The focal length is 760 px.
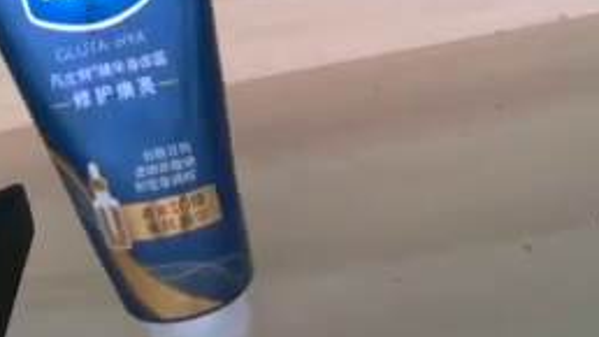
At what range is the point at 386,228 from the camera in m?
0.399

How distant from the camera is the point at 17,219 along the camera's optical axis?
0.113 meters

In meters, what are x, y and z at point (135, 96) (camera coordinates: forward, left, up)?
(0.276, 0.059, 0.026)

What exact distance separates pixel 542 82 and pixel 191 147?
12.26 inches

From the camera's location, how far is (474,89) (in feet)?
1.739

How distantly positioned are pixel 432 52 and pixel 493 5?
0.058m

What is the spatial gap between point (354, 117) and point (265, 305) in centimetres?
20.1

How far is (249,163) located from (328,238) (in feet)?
0.372

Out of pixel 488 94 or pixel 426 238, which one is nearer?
pixel 426 238

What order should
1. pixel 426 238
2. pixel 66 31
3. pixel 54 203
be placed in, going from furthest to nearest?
1. pixel 54 203
2. pixel 426 238
3. pixel 66 31

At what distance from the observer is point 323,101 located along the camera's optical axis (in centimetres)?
55.9

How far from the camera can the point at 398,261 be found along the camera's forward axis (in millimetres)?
370

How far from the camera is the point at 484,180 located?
0.425m

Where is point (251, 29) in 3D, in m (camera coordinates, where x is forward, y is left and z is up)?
(0.605, 0.038, 0.108)

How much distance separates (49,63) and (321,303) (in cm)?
16.3

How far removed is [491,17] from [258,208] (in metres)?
0.271

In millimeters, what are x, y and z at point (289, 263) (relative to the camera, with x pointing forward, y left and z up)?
(387, 6, -49)

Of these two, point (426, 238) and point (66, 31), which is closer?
point (66, 31)

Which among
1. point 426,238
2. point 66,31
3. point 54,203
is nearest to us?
point 66,31

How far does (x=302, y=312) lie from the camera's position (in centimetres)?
34.9

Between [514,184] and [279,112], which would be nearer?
[514,184]

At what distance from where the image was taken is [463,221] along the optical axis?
15.40 inches

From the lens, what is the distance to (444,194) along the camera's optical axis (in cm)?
41.8
